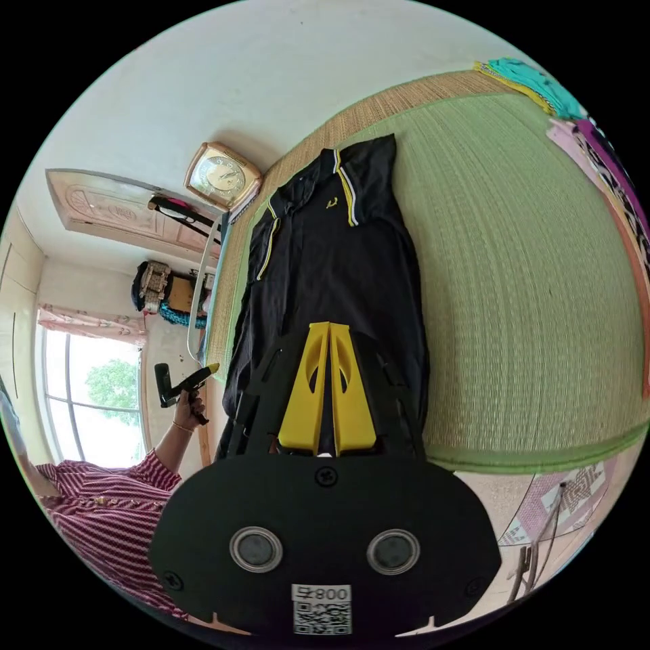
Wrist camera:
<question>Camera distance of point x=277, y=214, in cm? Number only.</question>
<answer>69.4</answer>
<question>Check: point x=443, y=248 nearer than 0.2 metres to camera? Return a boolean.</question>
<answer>false</answer>
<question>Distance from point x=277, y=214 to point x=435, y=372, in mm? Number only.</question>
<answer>796</answer>
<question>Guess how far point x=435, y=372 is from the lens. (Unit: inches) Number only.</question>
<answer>10.7</answer>
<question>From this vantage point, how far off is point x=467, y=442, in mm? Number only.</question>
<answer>209</answer>
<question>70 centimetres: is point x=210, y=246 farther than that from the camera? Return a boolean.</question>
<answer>true</answer>
